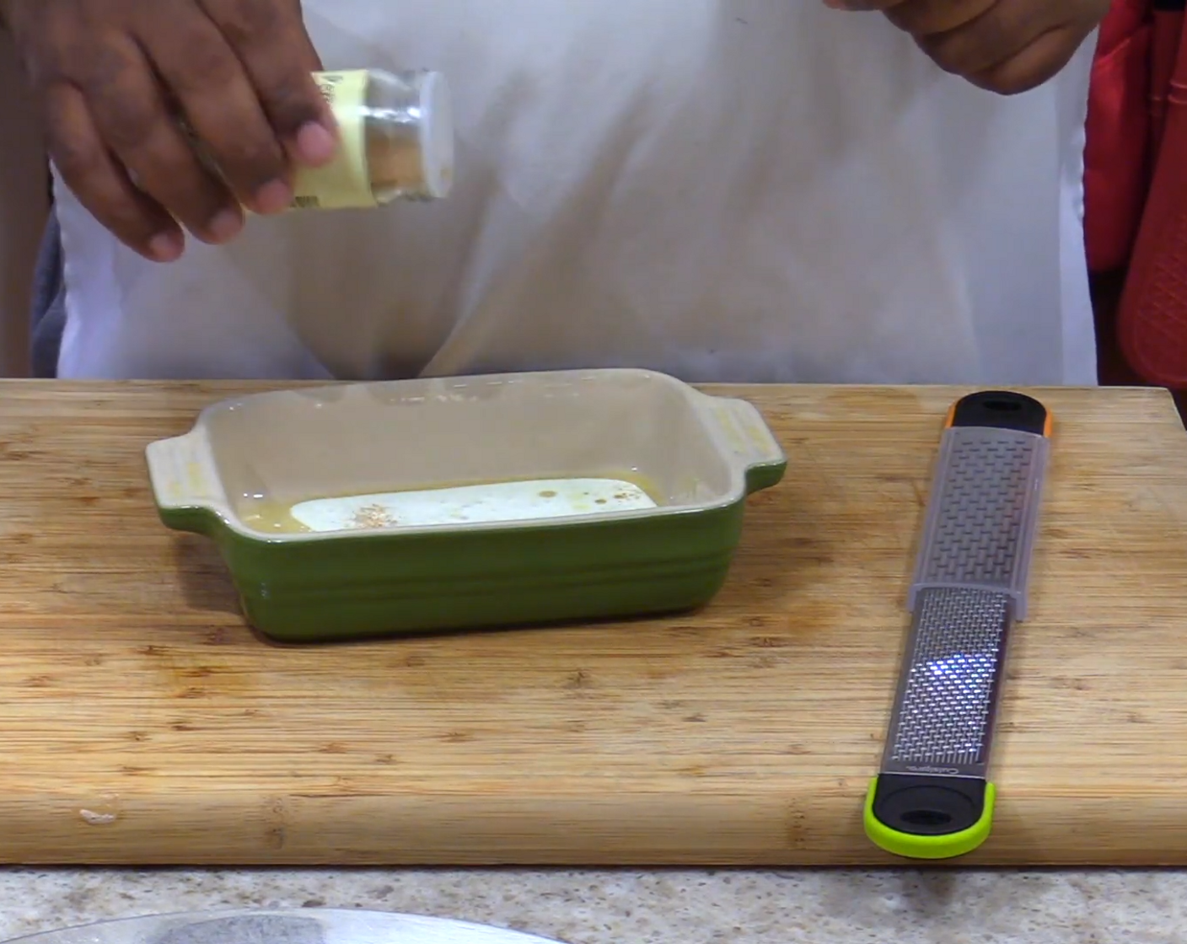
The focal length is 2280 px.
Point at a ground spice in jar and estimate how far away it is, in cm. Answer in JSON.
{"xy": [384, 140], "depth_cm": 77.3}
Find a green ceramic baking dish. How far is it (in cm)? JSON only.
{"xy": [451, 474], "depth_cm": 89.6}
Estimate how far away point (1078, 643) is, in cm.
81.0
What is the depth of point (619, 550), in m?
0.799
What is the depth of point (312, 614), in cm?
79.6
